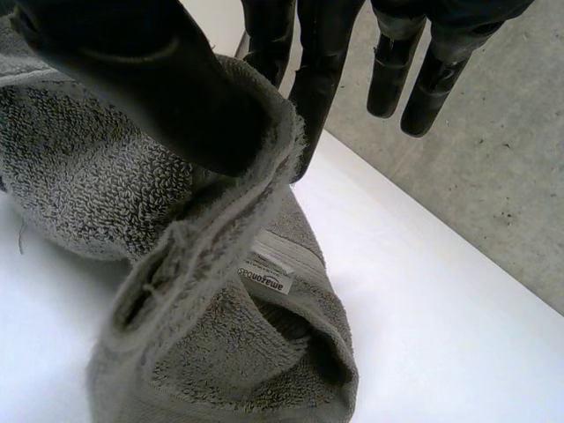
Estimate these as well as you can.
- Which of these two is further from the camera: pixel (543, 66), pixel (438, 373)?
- Pixel (543, 66)
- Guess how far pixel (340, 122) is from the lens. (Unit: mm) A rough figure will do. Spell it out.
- Seven hundred seventy-five millimetres
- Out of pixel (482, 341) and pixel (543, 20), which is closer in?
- Pixel (482, 341)
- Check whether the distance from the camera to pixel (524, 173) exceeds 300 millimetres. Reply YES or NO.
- YES
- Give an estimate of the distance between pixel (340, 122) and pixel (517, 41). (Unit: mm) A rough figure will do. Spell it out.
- Three hundred forty-one millimetres
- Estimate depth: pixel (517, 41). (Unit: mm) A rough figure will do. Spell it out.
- Five hundred fifty-four millimetres
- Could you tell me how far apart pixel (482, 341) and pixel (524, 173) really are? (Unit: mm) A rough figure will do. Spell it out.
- Three hundred thirty-three millimetres
